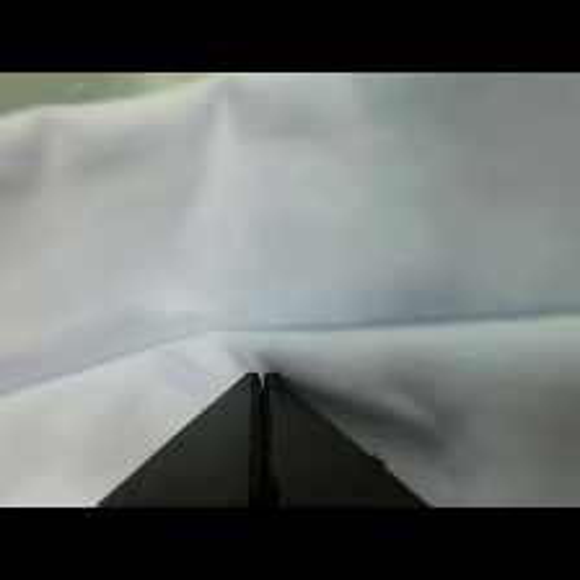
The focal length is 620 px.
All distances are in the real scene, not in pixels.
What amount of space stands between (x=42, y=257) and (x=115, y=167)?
0.030 metres

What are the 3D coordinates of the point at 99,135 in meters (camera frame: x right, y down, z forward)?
(-0.044, -0.042, 0.159)

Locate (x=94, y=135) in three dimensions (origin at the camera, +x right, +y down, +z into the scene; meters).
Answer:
(-0.045, -0.042, 0.158)

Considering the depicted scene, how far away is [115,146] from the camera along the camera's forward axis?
0.161 metres

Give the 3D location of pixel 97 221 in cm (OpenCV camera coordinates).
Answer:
(-4.6, -2.1, 16.3)

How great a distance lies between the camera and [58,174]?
0.157m

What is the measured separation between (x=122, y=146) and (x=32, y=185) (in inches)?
0.98

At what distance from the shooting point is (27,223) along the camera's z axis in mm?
156

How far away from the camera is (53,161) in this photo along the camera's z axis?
0.511 feet

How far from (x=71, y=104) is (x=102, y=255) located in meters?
0.038

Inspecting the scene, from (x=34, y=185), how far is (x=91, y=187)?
1.4 centimetres

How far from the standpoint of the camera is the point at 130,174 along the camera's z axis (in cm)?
16.4

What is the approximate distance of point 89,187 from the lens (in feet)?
0.529

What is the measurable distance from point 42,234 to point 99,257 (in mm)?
15

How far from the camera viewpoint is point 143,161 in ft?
0.539

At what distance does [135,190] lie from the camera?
0.540 ft

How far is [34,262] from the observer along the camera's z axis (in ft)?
0.519

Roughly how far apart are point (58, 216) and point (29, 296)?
0.071 ft
